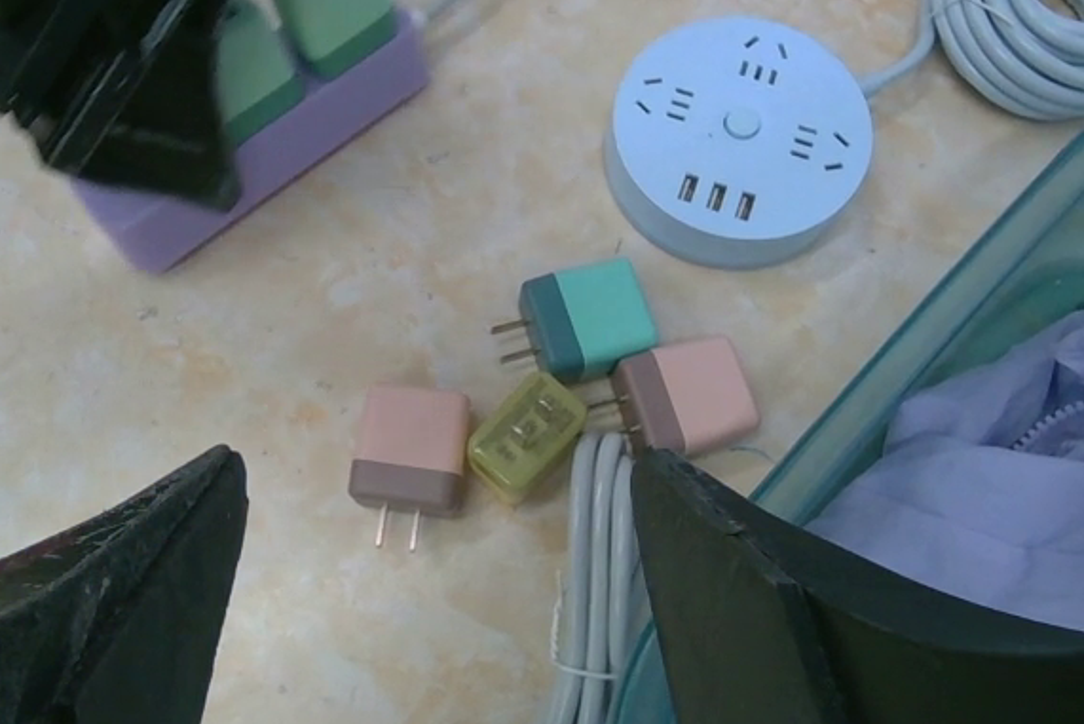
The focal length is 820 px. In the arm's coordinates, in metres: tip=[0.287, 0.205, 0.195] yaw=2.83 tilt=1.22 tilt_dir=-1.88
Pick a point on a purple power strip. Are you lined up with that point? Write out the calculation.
Purple power strip: pixel (154, 227)
Where the gripper would land if lowered vertically: (447, 566)
Gap right in the image ≈ -0.120 m
Gap up in the image ≈ 0.128 m
Image right, in the arm's axes = (cos(yaw), sin(yaw)) = (cos(2.83), sin(2.83)) = (-0.952, 0.307)
Image up, in the arm's axes = (-sin(yaw), cos(yaw)) = (-0.307, -0.952)
Move = gap right × image right + gap up × image up = -0.120 × (-0.952, 0.307) + 0.128 × (-0.307, -0.952) = (0.075, -0.159) m
New position = tip + move = (0.287, 0.205) + (0.075, -0.159) = (0.362, 0.046) m
Distance to move = √(0.075² + (-0.159)²) = 0.176 m
Lined up (within 0.02 m)? 0.176 ≥ 0.02, so no
